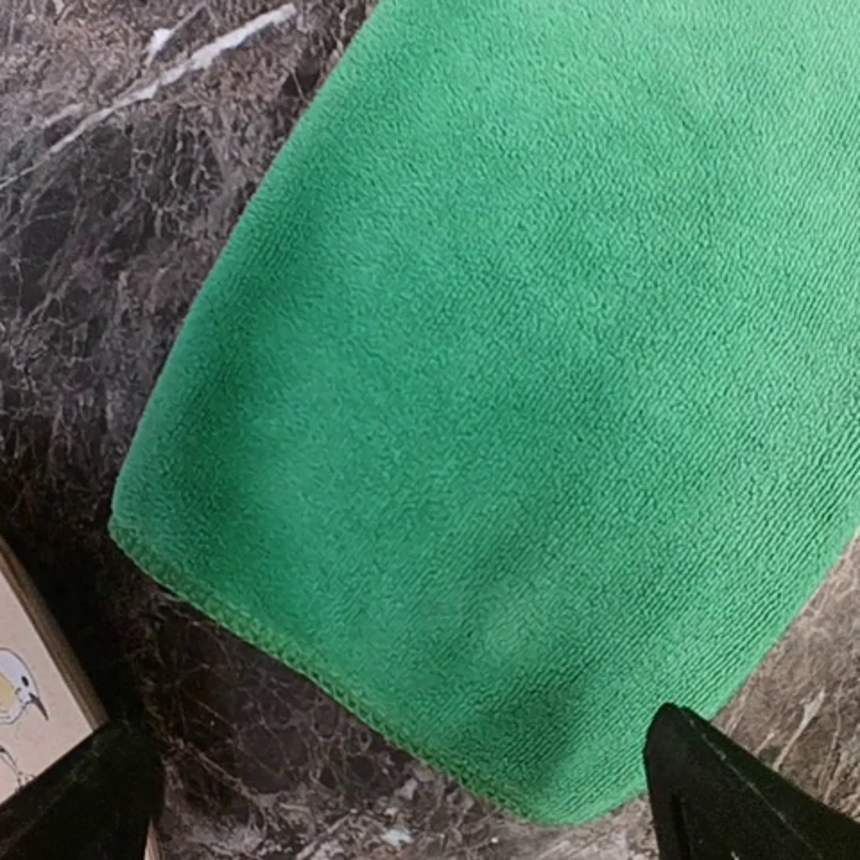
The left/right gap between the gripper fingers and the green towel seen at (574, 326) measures 0.034 metres right.
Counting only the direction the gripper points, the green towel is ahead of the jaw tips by 0.050 metres.
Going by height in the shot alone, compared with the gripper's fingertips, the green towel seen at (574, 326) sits higher.
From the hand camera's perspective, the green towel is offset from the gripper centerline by 0.059 metres up.
